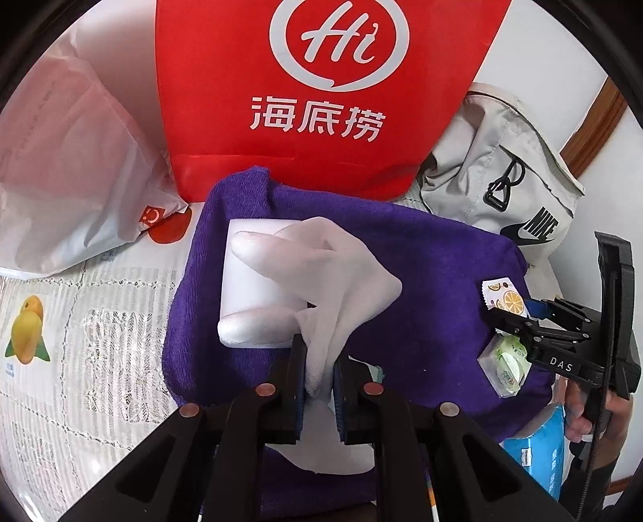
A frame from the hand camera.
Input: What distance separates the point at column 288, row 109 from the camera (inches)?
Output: 5.3
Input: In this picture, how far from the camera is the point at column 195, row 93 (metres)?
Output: 0.110
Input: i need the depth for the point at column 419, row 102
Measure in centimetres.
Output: 13.7
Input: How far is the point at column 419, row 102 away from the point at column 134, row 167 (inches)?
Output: 8.7
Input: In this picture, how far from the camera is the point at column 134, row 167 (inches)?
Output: 5.4
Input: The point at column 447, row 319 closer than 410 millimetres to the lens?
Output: Yes.
